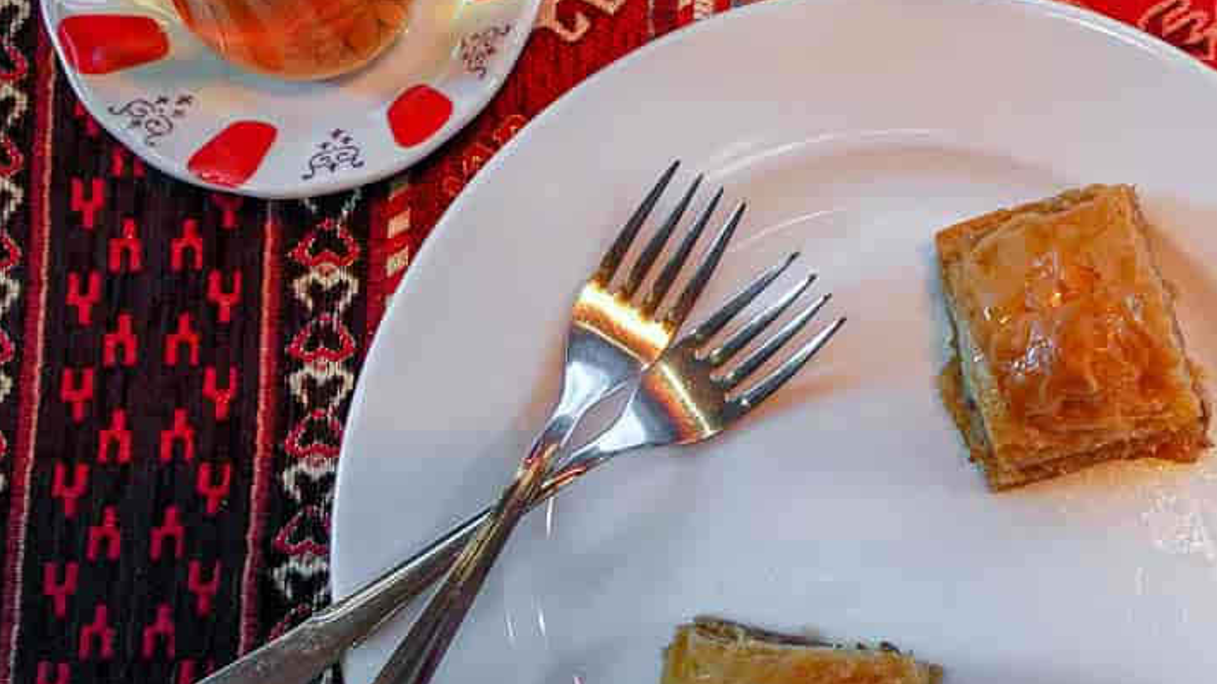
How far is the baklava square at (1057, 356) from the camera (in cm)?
62.7
